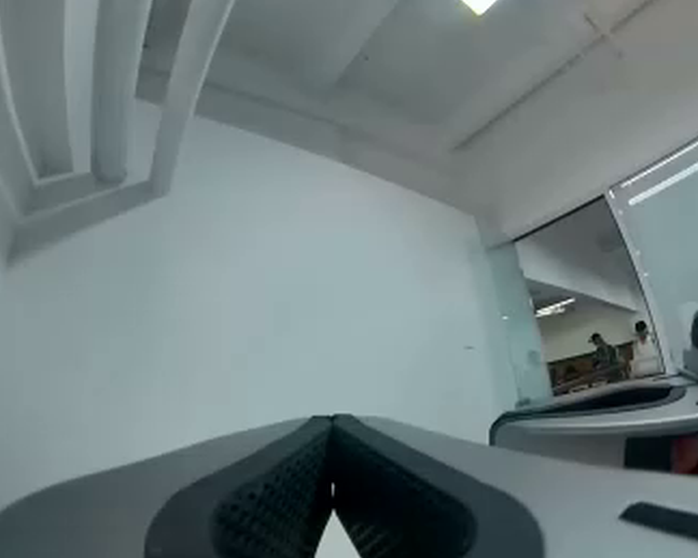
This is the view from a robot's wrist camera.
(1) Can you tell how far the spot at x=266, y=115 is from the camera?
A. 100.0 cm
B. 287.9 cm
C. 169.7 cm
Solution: C. 169.7 cm
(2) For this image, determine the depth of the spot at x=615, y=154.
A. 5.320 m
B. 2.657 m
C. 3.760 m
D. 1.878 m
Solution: D. 1.878 m
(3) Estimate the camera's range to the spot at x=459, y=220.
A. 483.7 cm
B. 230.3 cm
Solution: B. 230.3 cm
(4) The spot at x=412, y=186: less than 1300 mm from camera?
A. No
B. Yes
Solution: A. No
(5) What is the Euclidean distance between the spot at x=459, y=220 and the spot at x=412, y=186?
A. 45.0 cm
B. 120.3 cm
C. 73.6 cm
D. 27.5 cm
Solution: A. 45.0 cm
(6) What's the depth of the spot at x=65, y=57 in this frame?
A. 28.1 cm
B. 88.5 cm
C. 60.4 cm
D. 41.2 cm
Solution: C. 60.4 cm
